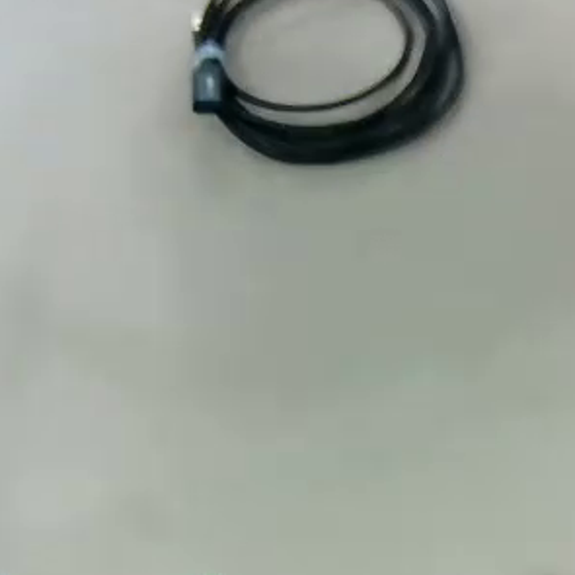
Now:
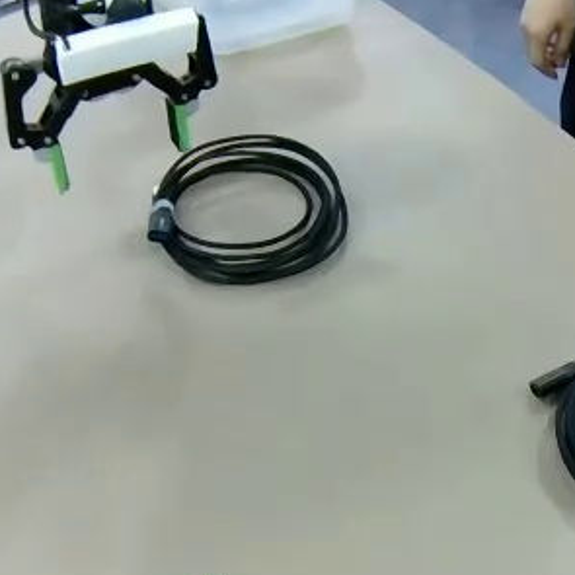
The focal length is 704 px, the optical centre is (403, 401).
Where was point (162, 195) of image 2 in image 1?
[207, 34]
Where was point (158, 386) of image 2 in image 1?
[230, 324]
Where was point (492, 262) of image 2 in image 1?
out of view
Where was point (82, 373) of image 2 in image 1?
[129, 306]
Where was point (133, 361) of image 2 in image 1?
[193, 287]
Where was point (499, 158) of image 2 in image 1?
out of view
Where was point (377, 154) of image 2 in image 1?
out of view
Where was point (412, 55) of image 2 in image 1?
out of view
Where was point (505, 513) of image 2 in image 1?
out of view
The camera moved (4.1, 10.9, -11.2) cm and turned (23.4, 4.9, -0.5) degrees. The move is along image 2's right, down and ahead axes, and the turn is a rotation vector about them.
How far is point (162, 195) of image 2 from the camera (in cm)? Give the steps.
Match in image 1: (207, 34)
Lens distortion: too large to triangulate
Estimated depth ≈ 51.7 cm
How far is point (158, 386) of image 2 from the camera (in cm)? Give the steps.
Match in image 1: (230, 324)
Lens distortion: too large to triangulate
Estimated depth ≈ 43.7 cm
